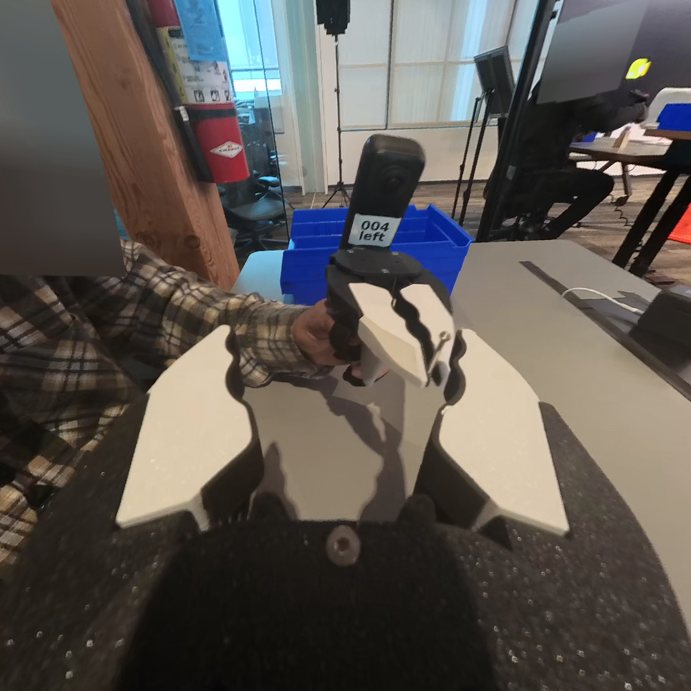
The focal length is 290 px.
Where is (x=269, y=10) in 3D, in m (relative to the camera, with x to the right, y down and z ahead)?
(-0.843, -3.713, 3.211)

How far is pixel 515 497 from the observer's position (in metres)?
0.061

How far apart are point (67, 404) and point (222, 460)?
1.092 feet

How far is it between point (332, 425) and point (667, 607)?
0.887 feet

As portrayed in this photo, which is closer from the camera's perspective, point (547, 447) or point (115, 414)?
point (547, 447)

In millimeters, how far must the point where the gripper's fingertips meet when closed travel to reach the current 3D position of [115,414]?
339

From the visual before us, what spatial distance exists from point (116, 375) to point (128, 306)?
0.086 metres

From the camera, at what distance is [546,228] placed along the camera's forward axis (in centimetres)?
214.1

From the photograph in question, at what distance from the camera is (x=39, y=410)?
268mm

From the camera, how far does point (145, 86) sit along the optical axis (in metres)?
0.508

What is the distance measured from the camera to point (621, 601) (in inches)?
1.84

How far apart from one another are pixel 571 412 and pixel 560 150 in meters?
2.236

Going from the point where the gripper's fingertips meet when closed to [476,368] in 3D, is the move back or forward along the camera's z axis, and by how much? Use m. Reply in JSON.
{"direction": "back", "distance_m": 0.046}

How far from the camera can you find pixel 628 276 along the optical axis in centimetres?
54.3

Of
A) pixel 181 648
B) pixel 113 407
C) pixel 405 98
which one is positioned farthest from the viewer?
pixel 405 98

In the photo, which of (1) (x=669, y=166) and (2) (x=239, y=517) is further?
(1) (x=669, y=166)

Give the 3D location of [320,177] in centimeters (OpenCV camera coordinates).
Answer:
(-35.3, -239.9, 415.2)

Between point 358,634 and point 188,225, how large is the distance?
773 millimetres

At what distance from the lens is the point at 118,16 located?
1.496ft

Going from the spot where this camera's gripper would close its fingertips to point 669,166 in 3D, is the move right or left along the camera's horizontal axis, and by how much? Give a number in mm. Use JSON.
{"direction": "right", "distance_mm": 1858}

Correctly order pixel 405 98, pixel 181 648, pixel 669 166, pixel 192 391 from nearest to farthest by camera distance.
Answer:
pixel 181 648, pixel 192 391, pixel 669 166, pixel 405 98

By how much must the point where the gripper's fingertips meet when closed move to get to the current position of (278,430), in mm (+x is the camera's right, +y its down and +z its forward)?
(-70, 98, 159)

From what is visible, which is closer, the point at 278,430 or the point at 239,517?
the point at 239,517

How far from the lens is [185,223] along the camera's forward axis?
650 millimetres

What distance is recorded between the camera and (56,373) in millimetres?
270

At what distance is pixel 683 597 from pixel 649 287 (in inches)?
20.42

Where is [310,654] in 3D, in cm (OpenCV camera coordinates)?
(-0.5, 4.1, 3.8)
